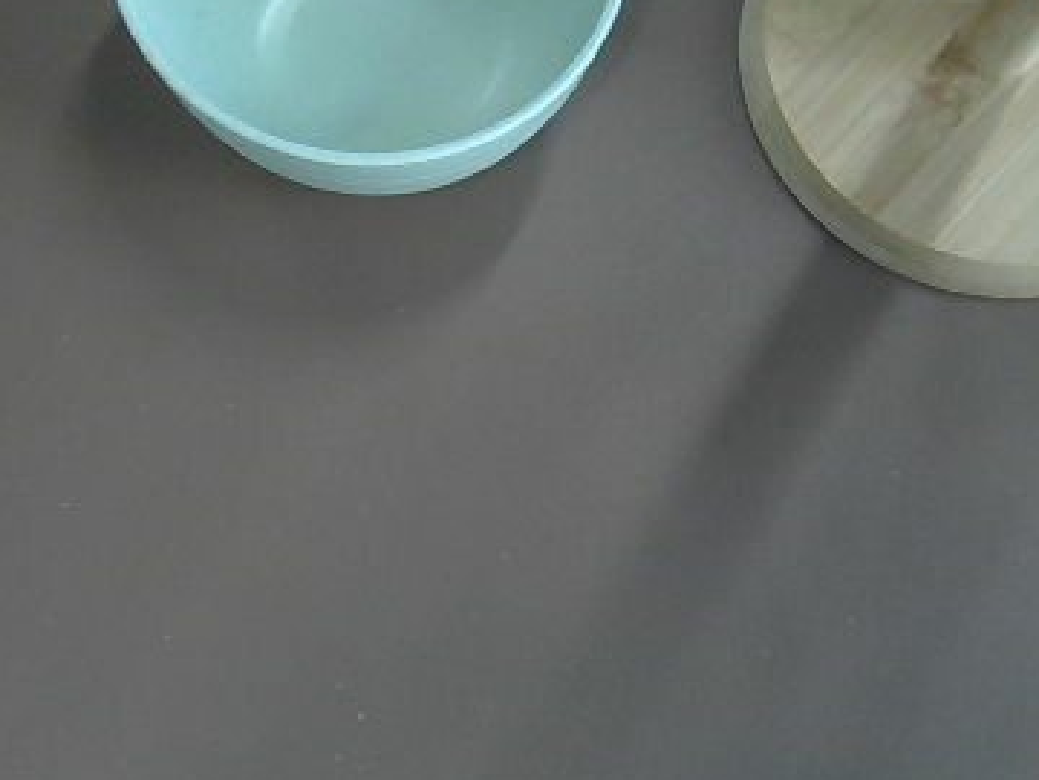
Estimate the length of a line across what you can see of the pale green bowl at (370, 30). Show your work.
Physical size ≈ 11.8 cm
Opposite edges: (131, 33), (604, 33)
Size in the image = 604 - 131 = 473 px
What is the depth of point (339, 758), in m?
0.350
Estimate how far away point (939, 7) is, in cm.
39.4
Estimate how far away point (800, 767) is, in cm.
35.4
